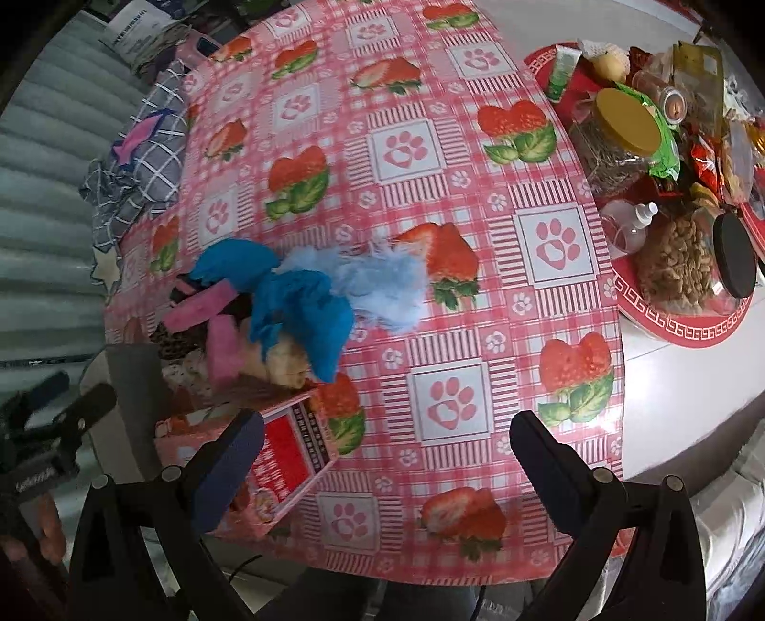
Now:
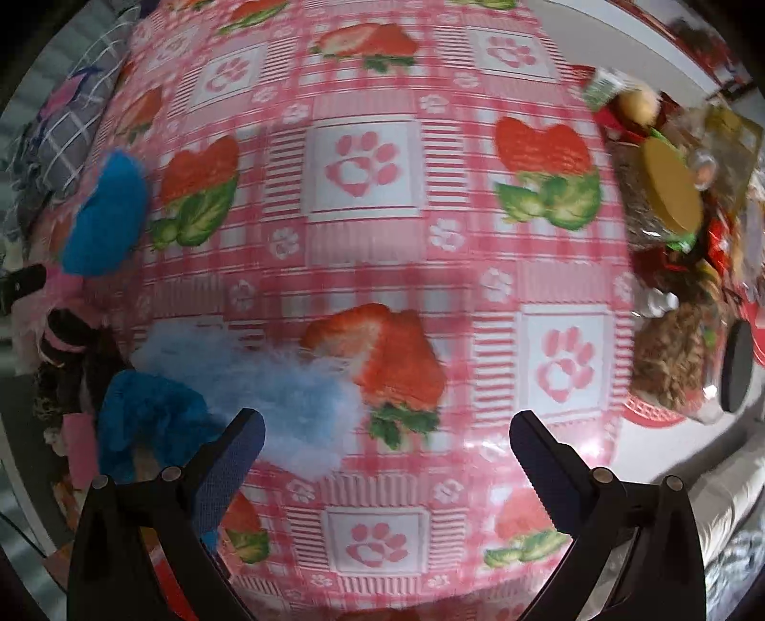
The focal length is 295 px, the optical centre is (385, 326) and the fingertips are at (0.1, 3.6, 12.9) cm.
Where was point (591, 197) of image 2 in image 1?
[548, 139]
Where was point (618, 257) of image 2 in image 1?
[577, 171]
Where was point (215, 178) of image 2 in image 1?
[311, 171]
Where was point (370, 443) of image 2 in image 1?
[437, 307]
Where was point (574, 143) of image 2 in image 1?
[532, 109]
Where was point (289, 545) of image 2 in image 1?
[382, 419]
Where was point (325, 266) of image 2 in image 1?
[394, 207]
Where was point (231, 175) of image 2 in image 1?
[323, 168]
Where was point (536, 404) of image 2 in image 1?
[542, 271]
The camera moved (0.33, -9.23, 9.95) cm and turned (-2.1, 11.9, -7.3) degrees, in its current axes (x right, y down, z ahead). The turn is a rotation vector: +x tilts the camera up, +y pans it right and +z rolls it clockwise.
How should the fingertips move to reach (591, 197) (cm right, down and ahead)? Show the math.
Match in image 1: (548, 139)
Lens distortion: too large to triangulate
Estimated depth ≈ 15.0 cm
Right of the camera ≈ 14.0 cm
Down from the camera ≈ -8.8 cm
Offset = (right, down, depth) - fingertips = (14.0, -8.8, 15.0) - (0.1, 3.6, 12.9) = (13.9, -12.4, 2.1) cm
Would closing now pinch that exact spot? no
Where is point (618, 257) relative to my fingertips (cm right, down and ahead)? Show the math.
Match in image 1: (577, 171)
Lens distortion: too large to triangulate
Estimated depth ≈ 14.8 cm
Right of the camera ≈ 15.6 cm
Down from the camera ≈ -4.6 cm
Offset = (right, down, depth) - fingertips = (15.6, -4.6, 14.8) - (0.1, 3.6, 12.9) = (15.5, -8.2, 1.9) cm
Would closing now pinch that exact spot? no
